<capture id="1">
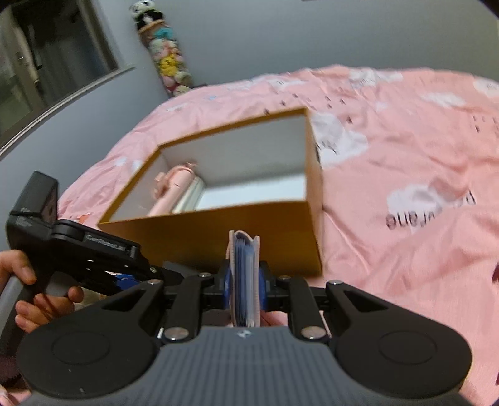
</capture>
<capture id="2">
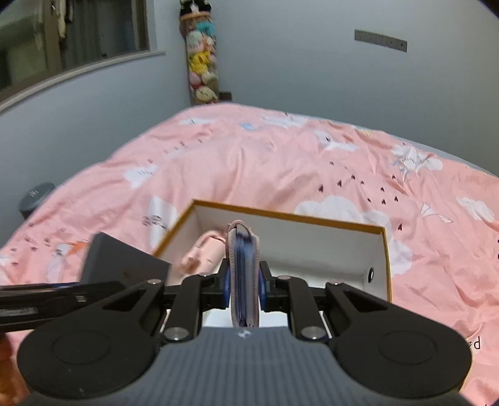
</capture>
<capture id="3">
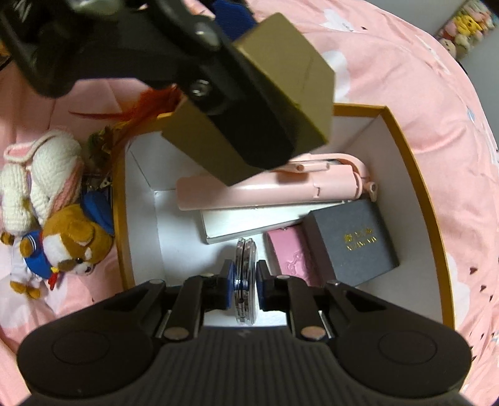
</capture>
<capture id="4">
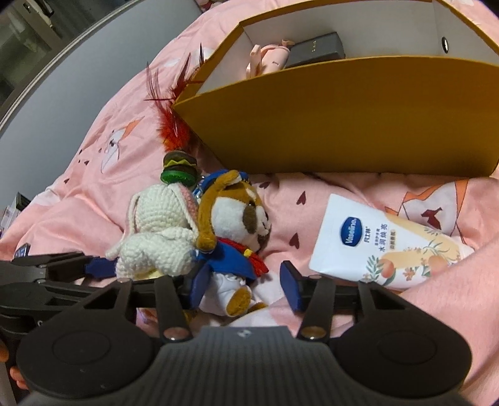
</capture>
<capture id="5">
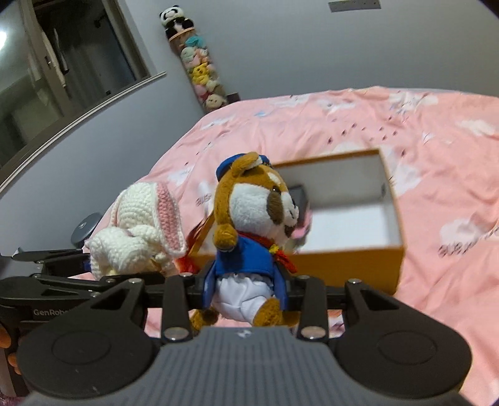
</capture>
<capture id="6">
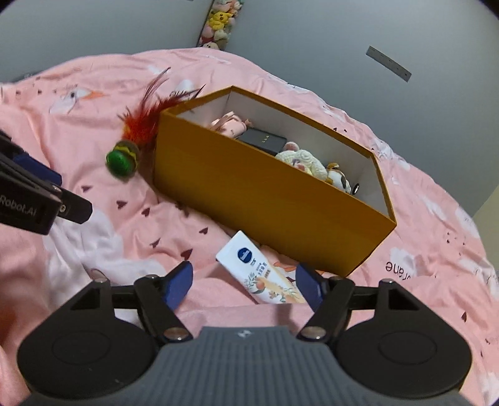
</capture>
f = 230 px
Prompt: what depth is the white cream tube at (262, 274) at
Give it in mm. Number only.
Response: 200

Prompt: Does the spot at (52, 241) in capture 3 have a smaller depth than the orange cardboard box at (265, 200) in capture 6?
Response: Yes.

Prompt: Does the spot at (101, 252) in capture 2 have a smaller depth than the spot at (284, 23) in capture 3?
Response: No.

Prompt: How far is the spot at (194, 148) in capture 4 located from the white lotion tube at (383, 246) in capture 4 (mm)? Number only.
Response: 213

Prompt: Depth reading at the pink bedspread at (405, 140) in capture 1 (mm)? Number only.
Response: 349

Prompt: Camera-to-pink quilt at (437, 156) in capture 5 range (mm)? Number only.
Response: 395

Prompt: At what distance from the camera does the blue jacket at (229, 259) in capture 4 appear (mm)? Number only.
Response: 143

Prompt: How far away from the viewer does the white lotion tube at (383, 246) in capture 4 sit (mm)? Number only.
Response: 114

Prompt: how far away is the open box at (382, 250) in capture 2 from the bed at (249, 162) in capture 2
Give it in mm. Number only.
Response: 324

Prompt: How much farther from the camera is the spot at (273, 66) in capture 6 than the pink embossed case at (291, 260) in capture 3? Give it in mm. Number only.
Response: 1635

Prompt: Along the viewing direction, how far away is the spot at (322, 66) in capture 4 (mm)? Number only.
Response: 121

